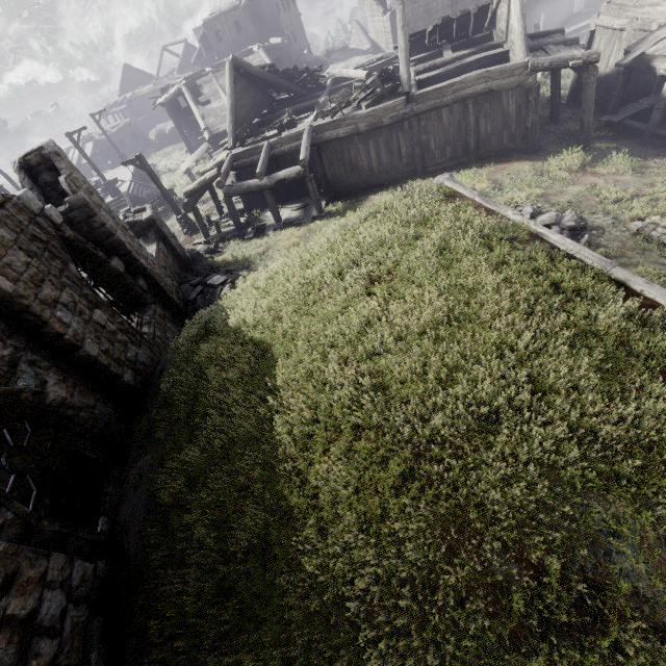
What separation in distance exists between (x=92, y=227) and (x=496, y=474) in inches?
452

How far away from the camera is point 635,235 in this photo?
957 cm

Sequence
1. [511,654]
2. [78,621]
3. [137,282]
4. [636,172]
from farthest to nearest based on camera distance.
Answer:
[636,172], [137,282], [78,621], [511,654]

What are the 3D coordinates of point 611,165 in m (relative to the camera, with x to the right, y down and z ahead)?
(11.12, -6.67, 13.30)

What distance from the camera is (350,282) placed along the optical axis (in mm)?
5090

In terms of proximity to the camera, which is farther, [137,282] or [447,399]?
[137,282]

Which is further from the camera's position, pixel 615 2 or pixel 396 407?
pixel 615 2

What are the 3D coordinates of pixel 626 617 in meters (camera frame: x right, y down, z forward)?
(1.93, 1.87, 2.19)

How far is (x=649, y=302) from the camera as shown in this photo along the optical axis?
13.0 feet

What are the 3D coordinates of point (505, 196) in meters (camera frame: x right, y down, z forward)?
(6.61, -5.25, 12.77)

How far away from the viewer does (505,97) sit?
13844mm

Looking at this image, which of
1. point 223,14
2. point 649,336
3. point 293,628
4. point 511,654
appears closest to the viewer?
point 511,654

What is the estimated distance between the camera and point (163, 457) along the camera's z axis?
492 centimetres

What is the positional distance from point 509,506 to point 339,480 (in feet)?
4.79

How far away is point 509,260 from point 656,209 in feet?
31.7

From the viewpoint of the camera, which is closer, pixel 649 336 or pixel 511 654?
pixel 511 654

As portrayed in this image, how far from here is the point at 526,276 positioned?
4.30 meters

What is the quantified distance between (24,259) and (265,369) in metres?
4.89

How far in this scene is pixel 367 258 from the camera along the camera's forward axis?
5.22 m

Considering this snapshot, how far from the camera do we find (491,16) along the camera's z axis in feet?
57.0

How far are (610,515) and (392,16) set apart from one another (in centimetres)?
4081

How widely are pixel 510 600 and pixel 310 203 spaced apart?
1752cm

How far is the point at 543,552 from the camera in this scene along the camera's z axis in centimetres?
246
